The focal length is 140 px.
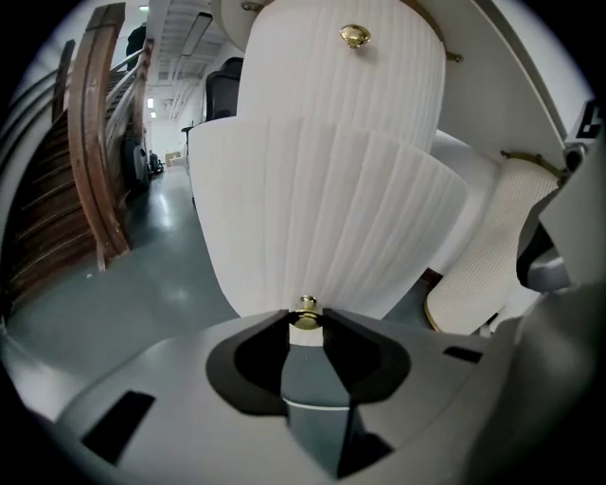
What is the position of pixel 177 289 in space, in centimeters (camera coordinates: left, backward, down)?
(48.5, -43.0, 17.9)

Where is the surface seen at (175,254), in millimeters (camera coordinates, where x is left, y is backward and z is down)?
(631, -565, 56)

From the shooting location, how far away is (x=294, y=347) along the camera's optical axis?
14.83 inches

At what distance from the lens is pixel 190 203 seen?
3.432 ft

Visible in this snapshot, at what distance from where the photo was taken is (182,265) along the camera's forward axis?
52.5cm

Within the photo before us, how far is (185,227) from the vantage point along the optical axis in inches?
29.65

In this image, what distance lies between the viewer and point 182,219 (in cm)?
82.4

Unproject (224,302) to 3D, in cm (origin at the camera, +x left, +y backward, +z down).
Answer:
(27.5, -44.2, 20.9)

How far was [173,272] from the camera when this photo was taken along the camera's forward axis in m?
0.484

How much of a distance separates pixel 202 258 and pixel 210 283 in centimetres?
17.1

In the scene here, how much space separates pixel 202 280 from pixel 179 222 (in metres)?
0.613

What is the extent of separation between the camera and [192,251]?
60.6cm

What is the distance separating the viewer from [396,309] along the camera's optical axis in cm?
51.1

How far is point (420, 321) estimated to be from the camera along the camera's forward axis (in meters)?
0.462
